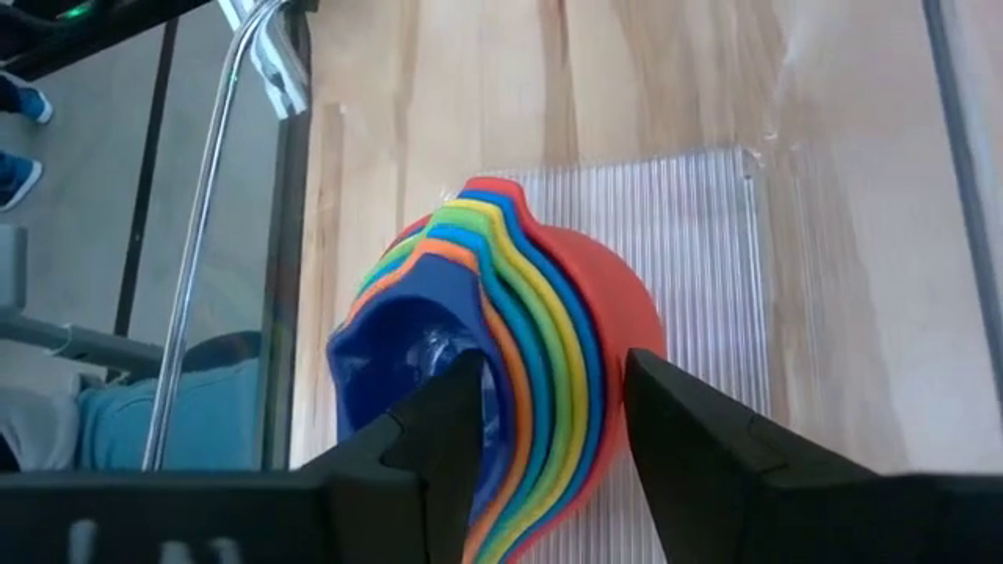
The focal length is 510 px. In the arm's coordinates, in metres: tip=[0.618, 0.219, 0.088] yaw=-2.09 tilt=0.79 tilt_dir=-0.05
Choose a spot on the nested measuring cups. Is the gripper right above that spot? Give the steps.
Nested measuring cups: at (502, 345)
Going straight down, the gripper lands at: (557, 372)
Error right in the image ≈ -0.006 m
Error up in the image ≈ 0.003 m
Image right, in the arm's axes = (cos(yaw), sin(yaw)) = (cos(-2.09), sin(-2.09)) = (-0.496, -0.868)
Image up, in the arm's axes = (-sin(yaw), cos(yaw)) = (0.868, -0.496)
Move = error right × image right + error up × image up = -0.006 × (-0.496, -0.868) + 0.003 × (0.868, -0.496) = (0.006, 0.004) m
Goal = tip + move = (0.618, 0.219) + (0.006, 0.004) = (0.624, 0.223) m
Length of the move = √(0.006² + 0.004²) = 0.007 m
Lined up (within 0.02 m)? 0.007 < 0.02, so yes
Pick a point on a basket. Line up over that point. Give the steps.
Basket: at (707, 204)
Going straight down, the gripper lands at: (557, 372)
Error right in the image ≈ 0.033 m
Error up in the image ≈ 0.069 m
Image right, in the arm's axes = (cos(yaw), sin(yaw)) = (cos(-2.09), sin(-2.09)) = (-0.496, -0.868)
Image up, in the arm's axes = (-sin(yaw), cos(yaw)) = (0.868, -0.496)
Move = error right × image right + error up × image up = 0.033 × (-0.496, -0.868) + 0.069 × (0.868, -0.496) = (0.044, -0.063) m
Goal = tip + move = (0.618, 0.219) + (0.044, -0.063) = (0.662, 0.156) m
Length of the move = √(0.044² + (-0.063)²) = 0.077 m
Lined up before moving (within 0.02 m)? 0.077 ≥ 0.02, so no
